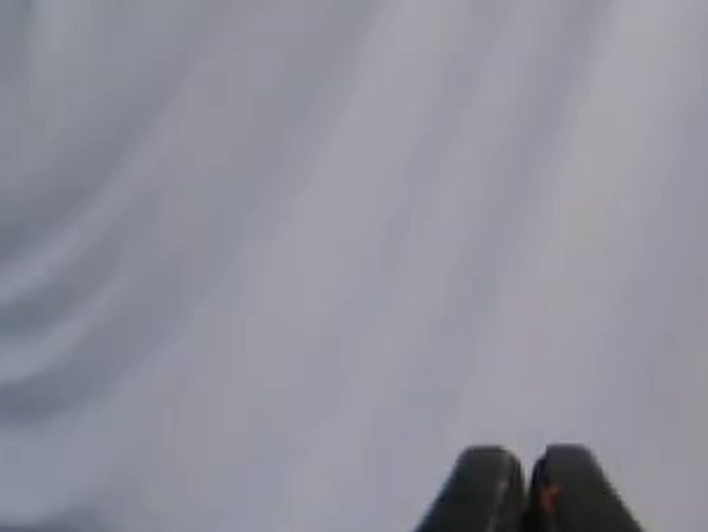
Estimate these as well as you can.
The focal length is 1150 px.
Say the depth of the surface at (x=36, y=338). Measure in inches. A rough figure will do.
50in.

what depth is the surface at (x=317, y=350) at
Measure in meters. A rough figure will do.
0.93m.

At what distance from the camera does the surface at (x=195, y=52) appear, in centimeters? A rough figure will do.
101cm.

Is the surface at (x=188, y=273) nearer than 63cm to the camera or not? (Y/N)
N.

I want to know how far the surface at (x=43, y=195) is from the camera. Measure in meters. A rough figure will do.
1.21m.

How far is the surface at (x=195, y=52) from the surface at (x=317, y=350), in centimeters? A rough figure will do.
28cm.

